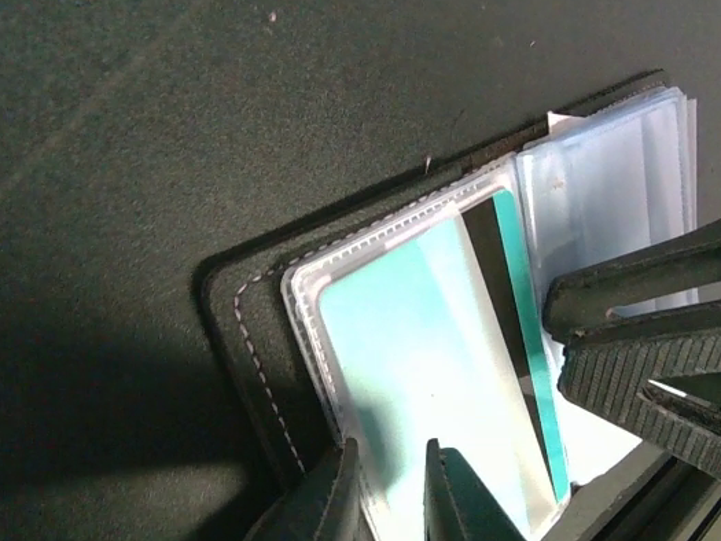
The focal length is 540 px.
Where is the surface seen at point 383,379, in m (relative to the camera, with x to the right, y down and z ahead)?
(0.004, 0.020, 0.098)

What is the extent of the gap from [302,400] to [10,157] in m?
0.054

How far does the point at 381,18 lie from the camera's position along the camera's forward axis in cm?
10.0

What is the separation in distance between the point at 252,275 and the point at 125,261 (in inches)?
0.73

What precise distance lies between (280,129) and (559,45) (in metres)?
0.083

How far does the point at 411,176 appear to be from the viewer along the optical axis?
10.8 cm

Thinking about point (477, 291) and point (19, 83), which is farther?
point (477, 291)

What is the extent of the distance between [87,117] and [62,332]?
0.094ft

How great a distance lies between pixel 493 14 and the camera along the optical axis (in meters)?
0.118

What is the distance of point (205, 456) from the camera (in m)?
0.086

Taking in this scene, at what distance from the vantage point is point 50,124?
7.0 cm

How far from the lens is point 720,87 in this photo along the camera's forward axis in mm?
197

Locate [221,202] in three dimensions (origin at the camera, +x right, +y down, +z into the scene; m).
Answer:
(-0.021, -0.010, 0.085)

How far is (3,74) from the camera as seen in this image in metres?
0.067

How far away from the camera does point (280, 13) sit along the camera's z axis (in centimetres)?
8.8

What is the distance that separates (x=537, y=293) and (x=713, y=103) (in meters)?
0.132

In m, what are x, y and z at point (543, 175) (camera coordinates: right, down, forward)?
(0.042, -0.022, 0.121)

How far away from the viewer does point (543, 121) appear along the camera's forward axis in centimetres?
13.1

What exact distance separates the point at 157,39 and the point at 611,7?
0.414 ft

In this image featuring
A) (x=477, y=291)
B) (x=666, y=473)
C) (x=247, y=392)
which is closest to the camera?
(x=247, y=392)

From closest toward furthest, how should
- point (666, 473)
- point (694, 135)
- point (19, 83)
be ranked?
point (19, 83)
point (694, 135)
point (666, 473)

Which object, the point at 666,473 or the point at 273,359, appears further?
the point at 666,473

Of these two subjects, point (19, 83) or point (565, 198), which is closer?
point (19, 83)
